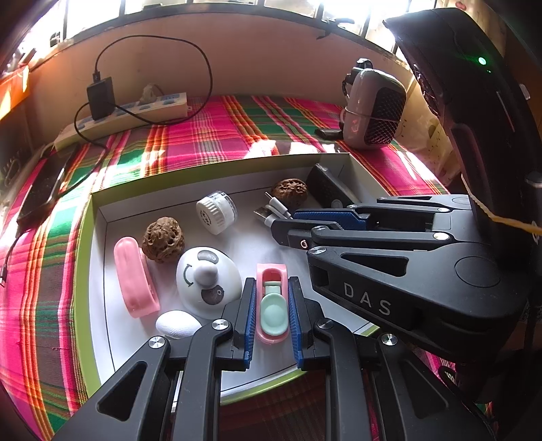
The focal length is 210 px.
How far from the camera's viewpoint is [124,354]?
8.6 cm

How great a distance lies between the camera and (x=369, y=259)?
0.235 feet

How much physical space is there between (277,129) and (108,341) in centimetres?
31.8

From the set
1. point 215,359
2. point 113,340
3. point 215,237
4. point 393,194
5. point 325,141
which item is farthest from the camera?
point 325,141

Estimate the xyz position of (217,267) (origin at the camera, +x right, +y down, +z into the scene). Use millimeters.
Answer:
(-30, 21, 114)

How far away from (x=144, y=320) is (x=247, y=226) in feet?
0.334

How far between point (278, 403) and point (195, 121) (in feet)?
1.126

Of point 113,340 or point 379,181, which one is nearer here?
point 113,340

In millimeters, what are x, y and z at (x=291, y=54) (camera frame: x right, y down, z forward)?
(45, -385, 334)

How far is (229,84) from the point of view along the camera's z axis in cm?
36.0

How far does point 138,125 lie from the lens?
0.248 metres

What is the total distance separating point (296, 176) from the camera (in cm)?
19.2

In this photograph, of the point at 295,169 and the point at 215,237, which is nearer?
the point at 215,237

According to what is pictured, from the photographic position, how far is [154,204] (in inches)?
5.84

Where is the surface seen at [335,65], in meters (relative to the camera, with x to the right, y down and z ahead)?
(0.159, -0.406, 0.376)

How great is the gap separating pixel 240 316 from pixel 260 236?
0.264 feet

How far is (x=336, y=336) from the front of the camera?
0.070 m

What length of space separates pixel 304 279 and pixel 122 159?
0.787ft

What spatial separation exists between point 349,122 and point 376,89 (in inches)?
2.68

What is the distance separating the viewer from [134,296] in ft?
0.303

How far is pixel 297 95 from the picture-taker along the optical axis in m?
0.427

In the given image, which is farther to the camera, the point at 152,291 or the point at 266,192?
the point at 266,192

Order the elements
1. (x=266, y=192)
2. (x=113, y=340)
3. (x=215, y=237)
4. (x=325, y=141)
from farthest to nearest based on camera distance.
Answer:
(x=325, y=141), (x=266, y=192), (x=215, y=237), (x=113, y=340)
